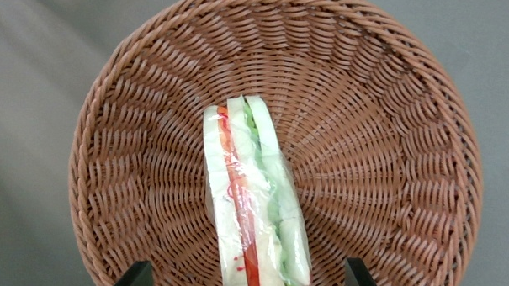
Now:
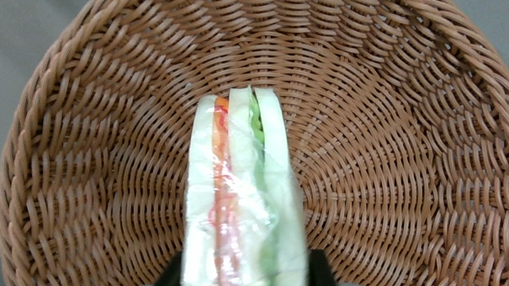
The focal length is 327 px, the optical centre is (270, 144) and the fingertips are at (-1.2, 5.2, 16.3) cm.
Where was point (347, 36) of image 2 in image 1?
[318, 47]
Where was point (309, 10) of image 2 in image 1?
[284, 30]
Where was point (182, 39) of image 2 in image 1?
[189, 63]
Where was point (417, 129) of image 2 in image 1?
[384, 117]
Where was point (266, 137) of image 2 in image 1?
[259, 132]
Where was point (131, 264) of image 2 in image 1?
[167, 240]
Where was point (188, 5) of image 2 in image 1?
[190, 38]
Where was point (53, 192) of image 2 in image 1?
[105, 188]
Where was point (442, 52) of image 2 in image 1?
[390, 55]
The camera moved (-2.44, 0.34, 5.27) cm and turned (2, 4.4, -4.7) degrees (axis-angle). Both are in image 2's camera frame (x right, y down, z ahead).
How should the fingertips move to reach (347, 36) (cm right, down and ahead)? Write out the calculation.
Match in image 1: (318, 47)
Lens distortion: small
Corrected for the turn = (318, 47) rotated by (-2, -4.4, 4.7) degrees = (299, 63)
Parallax in x = 299 - 347 = -48 px
Pixels from centre = 299 - 270 = 29 px
Depth = (focal length * move right - pixels from centre * move ahead) / parallax = (327 * (-2.44) - 29 * 5.27) / (-48) = (-797.88 - 152.83) / (-48) = -950.71 / (-48) = 19.8 cm
Right of the camera = (x - centre x) * depth / focal length = (347 - 270) * 19.8 / 327 = 4.7 cm
Down from the camera = (y - centre y) * depth / focal length = (36 - 144) * 19.8 / 327 = -6.5 cm
From the fingertips = (right, down, depth) - fingertips = (4.7, -6.5, 19.8) - (-1.2, 5.2, 16.3) = (5.9, -11.7, 3.5) cm
Between the fingers? no
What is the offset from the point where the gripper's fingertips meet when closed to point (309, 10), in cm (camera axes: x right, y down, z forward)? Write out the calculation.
Match in image 1: (284, 30)
Lens distortion: small
Corrected for the turn = (284, 30) rotated by (-2, -4.4, 4.7) degrees = (268, 43)
Parallax in x = 268 - 309 = -41 px
Pixels from centre = 268 - 270 = -2 px
Depth = (focal length * move right - pixels from centre * move ahead) / parallax = (327 * (-2.44) - (-2) * 5.27) / (-41) = (-797.88 - (-10.54)) / (-41) = -787.34 / (-41) = 19.2 cm
Right of the camera = (x - centre x) * depth / focal length = (309 - 270) * 19.2 / 327 = 2.3 cm
Down from the camera = (y - centre y) * depth / focal length = (10 - 144) * 19.2 / 327 = -7.9 cm
From the fingertips = (right, down, depth) - fingertips = (2.3, -7.9, 19.2) - (-1.2, 5.2, 16.3) = (3.5, -13.1, 2.9) cm
Between the fingers? no
